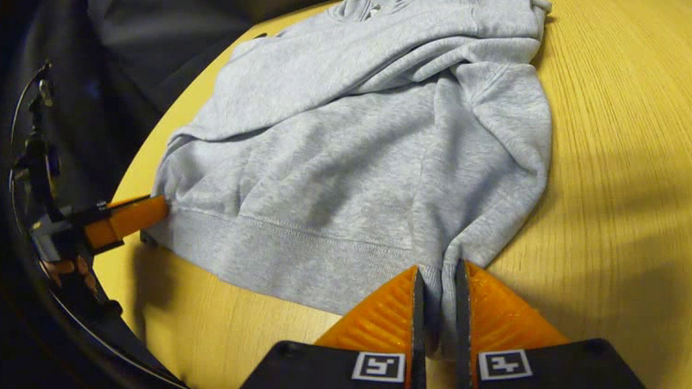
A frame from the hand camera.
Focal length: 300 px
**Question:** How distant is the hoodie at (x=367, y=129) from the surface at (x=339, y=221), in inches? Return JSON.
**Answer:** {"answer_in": 3}

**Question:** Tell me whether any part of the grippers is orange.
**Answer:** Yes, the gripper fingers are orange.

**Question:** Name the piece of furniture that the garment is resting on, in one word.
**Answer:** Table

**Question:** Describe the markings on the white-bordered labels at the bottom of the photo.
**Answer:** They have black-and-white square patterns, like fiducial markers.

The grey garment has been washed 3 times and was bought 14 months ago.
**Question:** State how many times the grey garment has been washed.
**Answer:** 3 times

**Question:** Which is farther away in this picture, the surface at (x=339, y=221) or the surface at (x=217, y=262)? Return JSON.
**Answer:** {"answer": "surface at (x=217, y=262)"}

